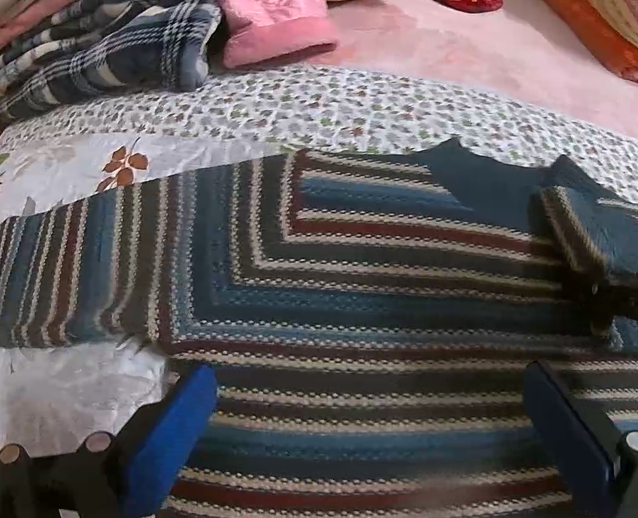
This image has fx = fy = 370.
[request] Who's farther from the camera here, the point at 589,115 or the point at 554,281? Return JSON.
[reply] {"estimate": "point at 589,115"}
[request] Which is nearest the camera out of the point at 623,191 and the point at 485,277? Return JSON.
[reply] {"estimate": "point at 485,277"}
[request] Can you tell how far the point at 453,22 is from the camera in centimeters? Return JSON.
[reply] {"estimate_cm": 53.5}
[request] Distance between the point at 532,64 and the point at 554,281 please
Give it in centimeters. Return JSON.
[reply] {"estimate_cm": 41.9}
[request] Is it more than 50 centimetres from the camera to the point at 480,144? Return JSON.
[reply] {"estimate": false}
[request] How long would a straight line from the point at 589,115 to the point at 453,22 be in centimeters? Return JSON.
[reply] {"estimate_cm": 30.0}
[request] Work out how far the point at 532,64 is from the camera's viewpoint. Give it in centimeters. Return JSON.
[reply] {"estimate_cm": 46.1}
